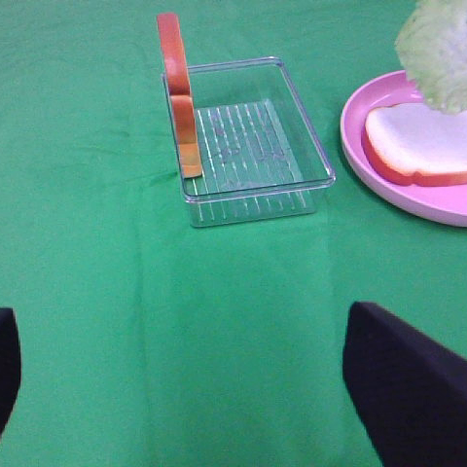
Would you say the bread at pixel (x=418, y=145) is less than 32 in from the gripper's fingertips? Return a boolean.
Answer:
True
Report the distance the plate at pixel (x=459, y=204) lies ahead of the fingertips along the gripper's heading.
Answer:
About 31.0 cm along the axis.
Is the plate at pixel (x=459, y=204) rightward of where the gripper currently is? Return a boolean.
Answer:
True
